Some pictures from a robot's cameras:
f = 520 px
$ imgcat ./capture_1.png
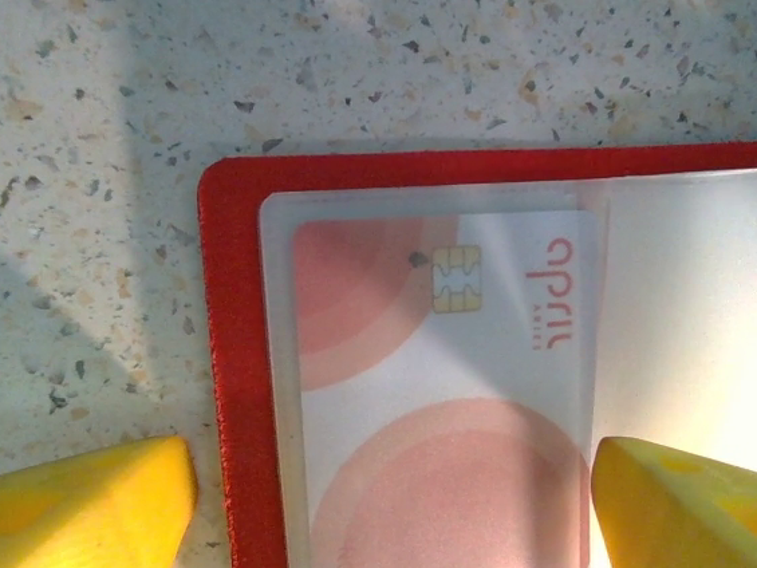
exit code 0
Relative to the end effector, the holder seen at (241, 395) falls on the left.
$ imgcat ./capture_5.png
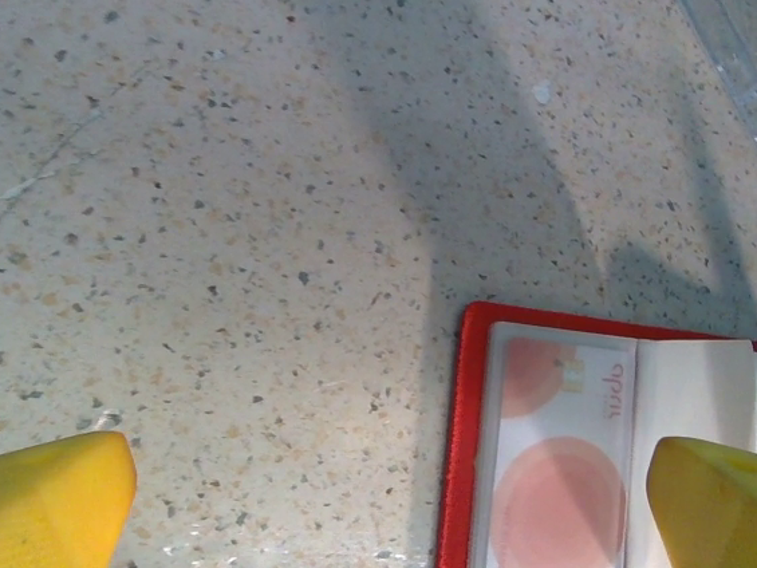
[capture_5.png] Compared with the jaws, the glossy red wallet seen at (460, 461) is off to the right.
